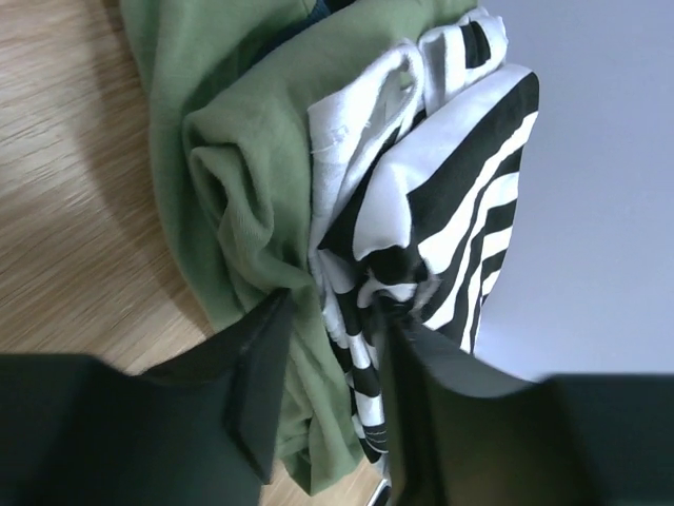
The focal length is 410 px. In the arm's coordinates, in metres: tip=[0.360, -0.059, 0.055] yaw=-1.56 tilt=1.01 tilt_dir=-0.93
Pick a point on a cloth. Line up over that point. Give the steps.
Cloth: at (230, 158)
Spot straight below the gripper: (322, 299)
Gap right in the image ≈ -0.040 m
Gap up in the image ≈ 0.055 m
Image right, in the arm's axes = (cos(yaw), sin(yaw)) = (cos(-1.56), sin(-1.56)) = (0.011, -1.000)
Image up, in the arm's axes = (-sin(yaw), cos(yaw)) = (1.000, 0.011)
Move = gap right · image right + gap up · image up = -0.040 · (0.011, -1.000) + 0.055 · (1.000, 0.011) = (0.055, 0.041) m
New position = tip + move = (0.360, -0.059) + (0.055, 0.041) = (0.415, -0.018) m
Distance to move = √(0.055² + 0.041²) = 0.069 m
Lined up already (within 0.02 m)? 0.069 ≥ 0.02, so no
